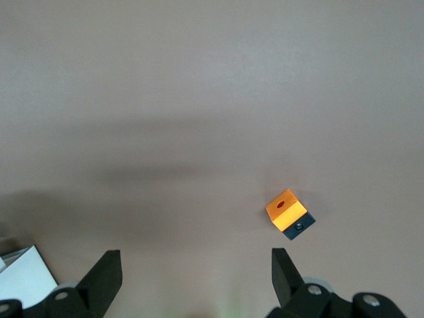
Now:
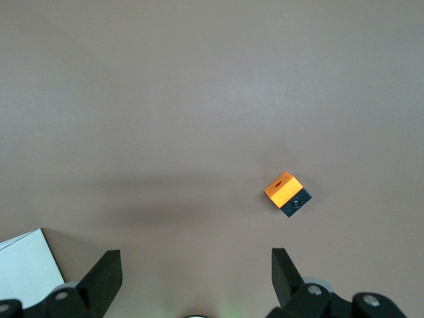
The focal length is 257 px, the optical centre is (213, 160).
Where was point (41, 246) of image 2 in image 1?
[36, 263]
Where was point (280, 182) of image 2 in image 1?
[283, 202]
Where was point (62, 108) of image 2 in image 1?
[46, 121]
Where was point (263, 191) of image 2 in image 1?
[264, 208]
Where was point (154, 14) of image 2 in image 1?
[143, 13]
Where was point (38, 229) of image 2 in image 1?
[32, 246]
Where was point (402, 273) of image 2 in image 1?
[400, 285]
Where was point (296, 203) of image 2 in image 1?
[299, 226]
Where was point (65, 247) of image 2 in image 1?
[62, 261]
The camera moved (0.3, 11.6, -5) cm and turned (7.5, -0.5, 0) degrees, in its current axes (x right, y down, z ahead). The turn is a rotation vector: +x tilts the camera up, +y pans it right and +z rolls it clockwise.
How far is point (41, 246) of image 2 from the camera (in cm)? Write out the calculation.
Same point in image 1: (36, 263)
Lens distortion: small
With the camera's turn undone = (36, 263) rotated by (-7.5, 0.5, 0) degrees = (28, 304)
Parallax in y = 304 - 246 = 58 px
Pixels from centre = 304 - 160 = 144 px
Depth = (focal length · move down - pixels from centre · move ahead) / parallax = (257 · 11.6 - 144 · (-5)) / 58 = (2981.2 - (-720)) / 58 = 3701.2 / 58 = 63.8 cm
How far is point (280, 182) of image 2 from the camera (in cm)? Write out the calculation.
Same point in image 1: (283, 202)
Lens distortion: small
With the camera's turn undone = (283, 202) rotated by (-7.5, 0.5, 0) degrees = (288, 238)
Parallax in y = 238 - 182 = 56 px
Pixels from centre = 238 - 160 = 78 px
Depth = (focal length · move down - pixels from centre · move ahead) / parallax = (257 · 11.6 - 78 · (-5)) / 56 = (2981.2 - (-390)) / 56 = 3371.2 / 56 = 60.2 cm
